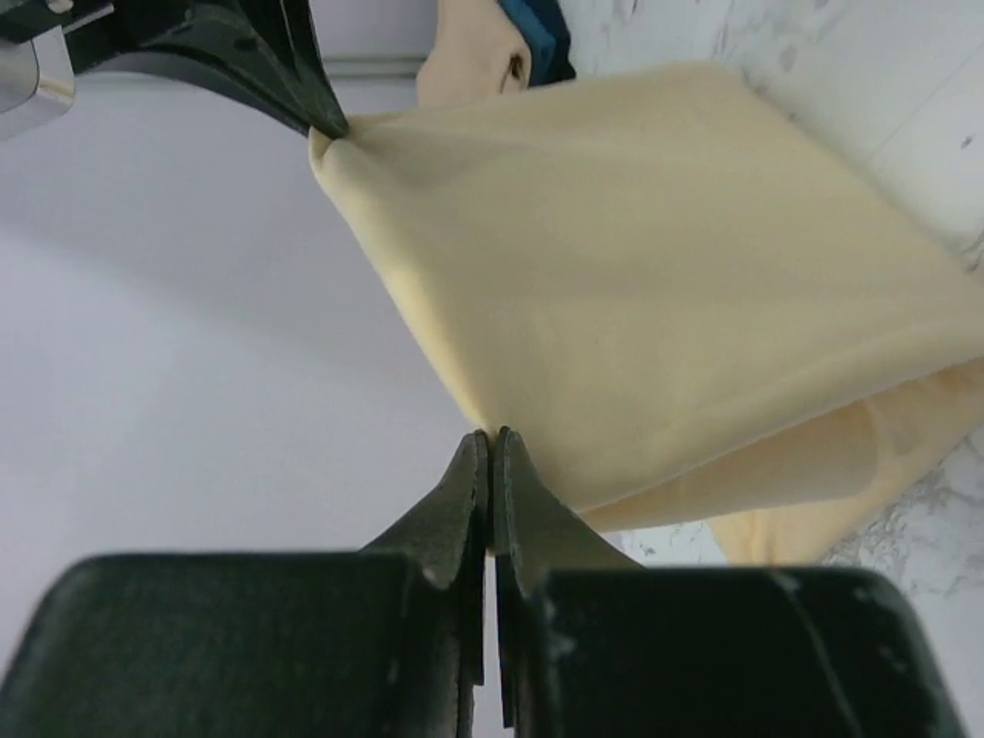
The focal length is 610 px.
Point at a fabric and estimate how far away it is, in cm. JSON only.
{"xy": [640, 277], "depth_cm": 22.1}
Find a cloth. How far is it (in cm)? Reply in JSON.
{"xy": [480, 60], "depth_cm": 60.1}
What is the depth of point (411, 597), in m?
0.038
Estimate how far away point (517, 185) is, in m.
0.255
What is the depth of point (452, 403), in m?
0.656
